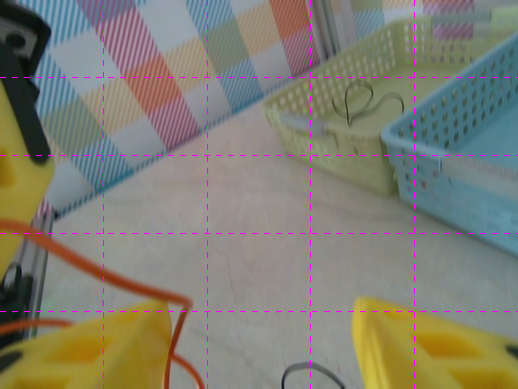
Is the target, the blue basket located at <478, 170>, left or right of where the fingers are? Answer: Right.
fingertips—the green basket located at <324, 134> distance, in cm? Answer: 26.5 cm.
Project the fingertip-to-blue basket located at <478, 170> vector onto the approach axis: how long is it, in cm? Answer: 12.2 cm.
